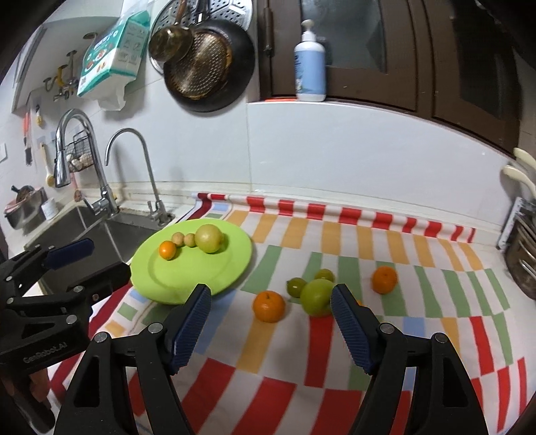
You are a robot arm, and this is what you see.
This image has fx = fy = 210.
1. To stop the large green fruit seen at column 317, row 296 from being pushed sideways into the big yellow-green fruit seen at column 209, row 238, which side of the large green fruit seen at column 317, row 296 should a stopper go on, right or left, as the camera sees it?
left
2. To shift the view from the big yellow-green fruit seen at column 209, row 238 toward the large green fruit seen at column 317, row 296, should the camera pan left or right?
right
